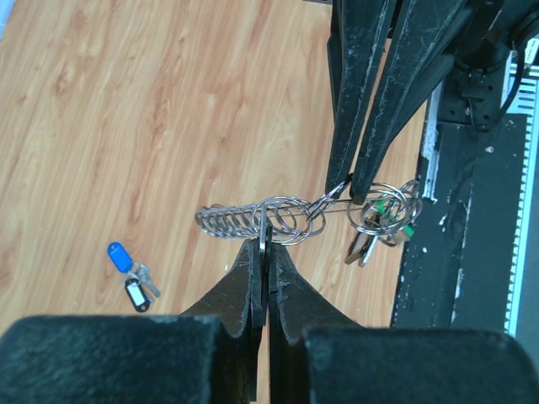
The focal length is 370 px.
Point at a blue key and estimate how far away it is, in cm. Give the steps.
Location: (119, 256)
Opposite edges: (110, 244), (129, 270)
Apparent size = sqrt((129 - 110)**2 + (270 - 244)**2) = 32 px
Physical size ~ 4.6 cm
Depth = focal length * physical size / apparent size = 370 * 4.6 / 32 = 53.2 cm
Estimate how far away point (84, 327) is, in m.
0.033
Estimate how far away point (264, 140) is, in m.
0.502
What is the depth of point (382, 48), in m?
0.109
